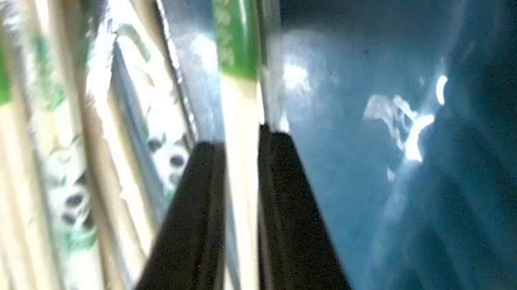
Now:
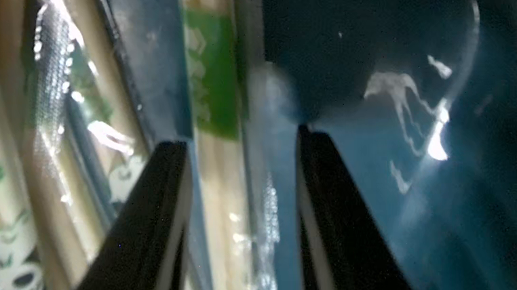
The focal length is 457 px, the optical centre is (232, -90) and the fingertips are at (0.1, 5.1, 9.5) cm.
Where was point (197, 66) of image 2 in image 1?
[223, 15]
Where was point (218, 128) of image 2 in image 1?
[240, 72]
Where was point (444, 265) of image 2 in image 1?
[440, 208]
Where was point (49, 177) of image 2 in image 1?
[96, 116]
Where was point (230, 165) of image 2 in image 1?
[250, 103]
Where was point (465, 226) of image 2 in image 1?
[459, 170]
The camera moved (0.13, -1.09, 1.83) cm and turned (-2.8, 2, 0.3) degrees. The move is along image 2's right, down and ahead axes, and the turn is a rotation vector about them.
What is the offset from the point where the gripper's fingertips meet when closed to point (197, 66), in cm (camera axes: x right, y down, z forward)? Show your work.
In image 1: (223, 15)
Lens distortion: small
Without the rotation = (223, 15) rotated by (2.8, -2, -0.3) degrees = (208, -8)
Disparity in y = -8 − 66 = -74 px
Pixels from centre = -8 − (-90) = 82 px
Depth = (focal length × move down − pixels from centre × move ahead) ÷ disparity = (457 × (-1.09) − 82 × 1.83) ÷ (-74) = (-498.13 − 150.06) ÷ (-74) = -648.19 ÷ (-74) = 8.8 cm
Right of the camera ≈ -0.7 cm
Down from the camera ≈ 2.8 cm
From the fingertips = (right, down, depth) − fingertips = (-0.7, 2.8, 8.8) − (0.1, 5.1, 9.5) = (-0.8, -2.3, -0.7) cm
Would closing now pinch that exact spot? no
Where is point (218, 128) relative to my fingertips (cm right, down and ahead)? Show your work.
In image 1: (240, 72)
Lens distortion: small
Without the rotation = (240, 72) rotated by (2.8, -2, -0.3) degrees = (225, 47)
Disparity in y = 47 − 128 = -81 px
Pixels from centre = 47 − (-90) = 137 px
Depth = (focal length × move down − pixels from centre × move ahead) ÷ disparity = (457 × (-1.09) − 137 × 1.83) ÷ (-81) = (-498.13 − 250.71) ÷ (-81) = -748.84 ÷ (-81) = 9.2 cm
Right of the camera ≈ -0.3 cm
Down from the camera ≈ 4.1 cm
From the fingertips = (right, down, depth) − fingertips = (-0.3, 4.1, 9.2) − (0.1, 5.1, 9.5) = (-0.4, -1.0, -0.3) cm
Would closing now pinch that exact spot? yes
